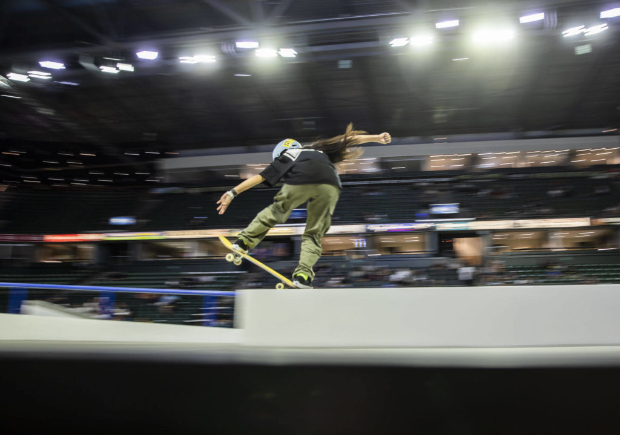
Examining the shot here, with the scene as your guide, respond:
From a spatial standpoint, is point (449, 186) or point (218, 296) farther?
point (449, 186)

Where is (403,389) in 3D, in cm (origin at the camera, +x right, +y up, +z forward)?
(10, -19, 47)

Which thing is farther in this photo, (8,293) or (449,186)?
(449,186)

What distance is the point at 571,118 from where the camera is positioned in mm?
15664

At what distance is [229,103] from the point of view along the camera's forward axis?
14.8 metres

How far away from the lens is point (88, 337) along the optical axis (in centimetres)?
332

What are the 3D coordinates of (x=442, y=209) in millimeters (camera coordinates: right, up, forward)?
(4639, 296, 14742)

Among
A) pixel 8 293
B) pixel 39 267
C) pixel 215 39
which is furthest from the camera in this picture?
pixel 39 267

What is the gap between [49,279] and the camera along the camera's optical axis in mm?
13094

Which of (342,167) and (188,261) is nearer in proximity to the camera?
(342,167)

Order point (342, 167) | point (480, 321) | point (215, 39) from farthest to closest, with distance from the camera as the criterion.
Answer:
point (215, 39) > point (342, 167) > point (480, 321)

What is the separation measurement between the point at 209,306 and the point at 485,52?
432 inches

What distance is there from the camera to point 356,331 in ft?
3.95

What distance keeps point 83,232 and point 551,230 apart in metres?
17.5

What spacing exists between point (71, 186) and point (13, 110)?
6286 millimetres

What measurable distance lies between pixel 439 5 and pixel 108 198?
48.2 feet

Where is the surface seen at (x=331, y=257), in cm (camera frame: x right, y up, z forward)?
(62, -114, 1209)

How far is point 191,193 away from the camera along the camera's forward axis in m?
17.3

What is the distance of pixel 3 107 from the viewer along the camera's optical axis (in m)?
15.2

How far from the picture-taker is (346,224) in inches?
591

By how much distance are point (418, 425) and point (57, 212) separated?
19.9 meters

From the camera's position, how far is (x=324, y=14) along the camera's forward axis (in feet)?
35.2

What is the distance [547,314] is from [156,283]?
1229 centimetres
